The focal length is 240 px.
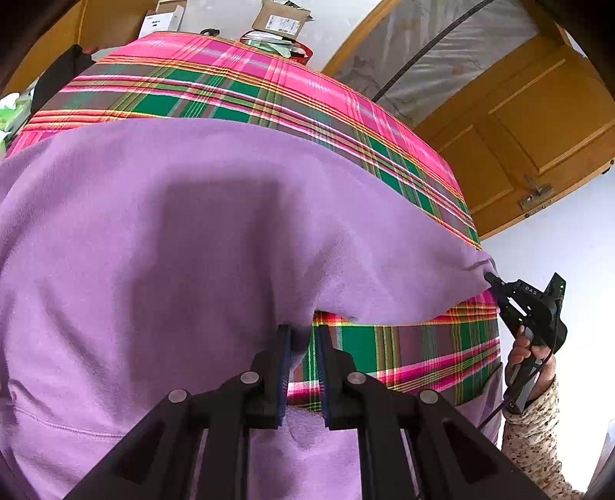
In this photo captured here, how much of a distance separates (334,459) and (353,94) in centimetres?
51.2

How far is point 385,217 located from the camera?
0.225m

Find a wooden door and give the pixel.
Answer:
(538, 127)

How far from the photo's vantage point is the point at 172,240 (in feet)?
0.410

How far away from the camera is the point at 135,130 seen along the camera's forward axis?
11.8cm

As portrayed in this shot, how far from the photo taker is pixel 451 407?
5.7 centimetres

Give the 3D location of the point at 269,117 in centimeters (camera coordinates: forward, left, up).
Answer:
(20.6, 3.7, 15.8)

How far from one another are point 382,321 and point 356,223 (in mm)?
89

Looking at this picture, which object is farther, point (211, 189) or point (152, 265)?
point (211, 189)

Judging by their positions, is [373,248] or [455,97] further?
[455,97]

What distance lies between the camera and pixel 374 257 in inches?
8.02

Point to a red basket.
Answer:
(300,50)

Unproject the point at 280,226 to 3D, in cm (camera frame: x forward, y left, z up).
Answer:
(15.9, 1.7, 3.0)

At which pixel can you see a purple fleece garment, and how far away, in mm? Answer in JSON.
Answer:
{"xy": [191, 269], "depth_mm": 127}

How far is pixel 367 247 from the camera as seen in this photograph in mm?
203

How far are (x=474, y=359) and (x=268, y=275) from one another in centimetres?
31.4

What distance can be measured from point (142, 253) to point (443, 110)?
5.869ft

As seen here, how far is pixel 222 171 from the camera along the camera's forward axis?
15.3 cm

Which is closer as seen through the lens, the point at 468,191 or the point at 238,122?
the point at 238,122

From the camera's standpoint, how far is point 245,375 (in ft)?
0.257
